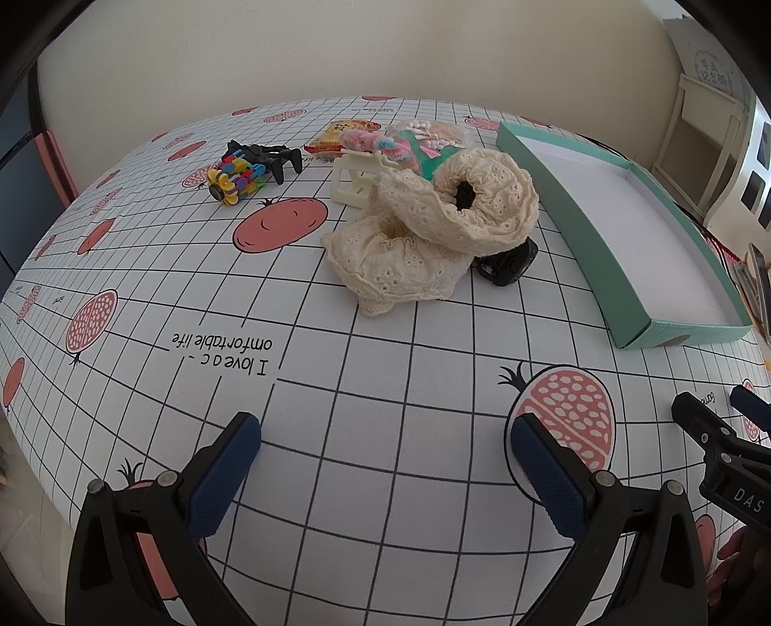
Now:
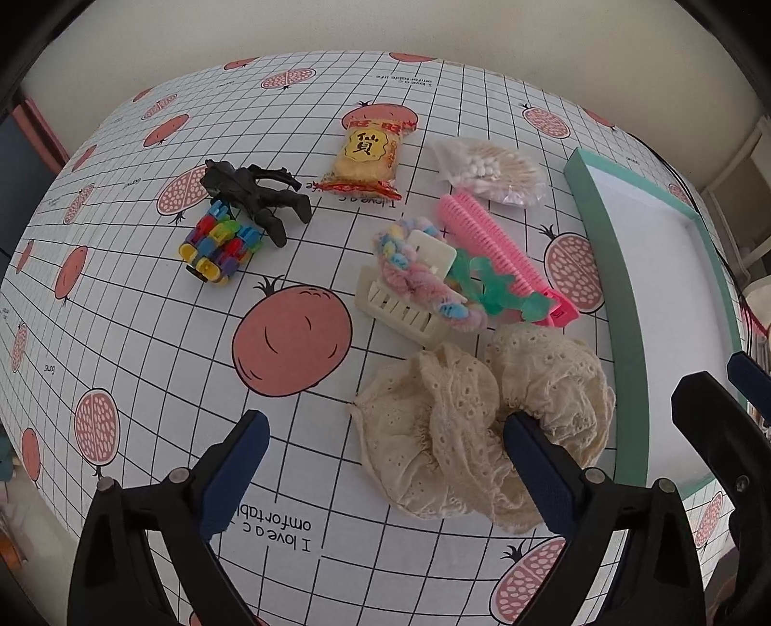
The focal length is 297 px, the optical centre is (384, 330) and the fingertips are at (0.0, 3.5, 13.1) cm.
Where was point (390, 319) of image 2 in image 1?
[356, 199]
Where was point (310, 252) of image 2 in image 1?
[300, 184]
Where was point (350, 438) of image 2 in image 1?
[322, 266]
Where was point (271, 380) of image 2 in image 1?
[260, 243]
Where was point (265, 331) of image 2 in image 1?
[261, 221]
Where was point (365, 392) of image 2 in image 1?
[335, 229]
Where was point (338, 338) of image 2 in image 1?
[316, 217]
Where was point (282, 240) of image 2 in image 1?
[281, 178]
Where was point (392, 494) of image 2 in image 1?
[351, 266]
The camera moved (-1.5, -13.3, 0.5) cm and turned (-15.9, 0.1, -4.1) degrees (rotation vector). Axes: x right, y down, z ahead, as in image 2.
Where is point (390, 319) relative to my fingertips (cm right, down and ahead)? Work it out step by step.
Match in image 1: (356, 199)
Lens distortion: small
Without the rotation = (356, 199) rotated by (15.9, -0.1, 4.1) degrees = (365, 81)
Parallax in y = 81 - 319 = -238 px
Pixels from centre = 81 - 330 = -249 px
Depth = (focal length * move down - pixels from centre * move ahead) / parallax = (297 * (-13.3) - (-249) * 0.5) / (-238) = (-3950.1 - (-124.5)) / (-238) = -3825.6 / (-238) = 16.1 cm
Right of the camera = (x - centre x) * depth / focal length = (390 - 384) * 16.1 / 297 = 0.3 cm
Down from the camera = (y - centre y) * depth / focal length = (319 - 330) * 16.1 / 297 = -0.6 cm
Offset = (right, down, depth) - fingertips = (0.3, -0.6, 16.1) - (0.0, 3.5, 13.1) = (0.3, -4.1, 3.0) cm
Between the fingers? no
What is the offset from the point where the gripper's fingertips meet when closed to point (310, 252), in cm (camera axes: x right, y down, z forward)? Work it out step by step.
Match in image 1: (300, 184)
Lens distortion: too large to triangulate
Depth ≈ 16.9 cm
Right of the camera ≈ -4.4 cm
Down from the camera ≈ -4.7 cm
Offset = (right, down, depth) - fingertips = (-4.4, -4.7, 16.9) - (0.0, 3.5, 13.1) = (-4.4, -8.2, 3.8) cm
Between the fingers? no
